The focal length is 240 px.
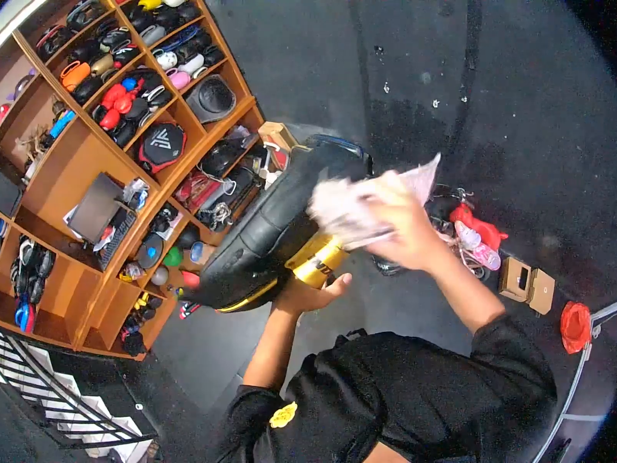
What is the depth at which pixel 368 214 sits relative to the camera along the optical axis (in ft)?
0.851

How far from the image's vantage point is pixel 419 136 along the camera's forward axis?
3.560ft

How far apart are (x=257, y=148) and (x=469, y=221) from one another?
1769mm

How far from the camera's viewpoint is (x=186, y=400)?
1.520 m

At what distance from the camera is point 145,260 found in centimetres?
152.2

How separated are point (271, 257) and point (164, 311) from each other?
1.874 m

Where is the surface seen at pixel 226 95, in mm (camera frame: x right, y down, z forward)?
(-576, -1003, 1461)

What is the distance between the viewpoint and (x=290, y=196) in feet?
1.036

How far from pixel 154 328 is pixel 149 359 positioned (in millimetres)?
319

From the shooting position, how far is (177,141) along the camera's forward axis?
4.405ft

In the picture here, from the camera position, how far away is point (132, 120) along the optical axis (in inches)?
37.80

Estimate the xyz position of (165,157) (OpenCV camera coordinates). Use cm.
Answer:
(-93.3, -50.0, 130.9)

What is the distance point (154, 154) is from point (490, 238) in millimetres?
2282

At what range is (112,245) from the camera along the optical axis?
1.147m

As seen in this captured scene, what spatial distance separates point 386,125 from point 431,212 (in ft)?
2.096

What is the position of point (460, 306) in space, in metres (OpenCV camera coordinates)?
(0.256, 0.120, 0.321)

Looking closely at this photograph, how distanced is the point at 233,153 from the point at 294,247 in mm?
1783

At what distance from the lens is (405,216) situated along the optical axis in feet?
0.935
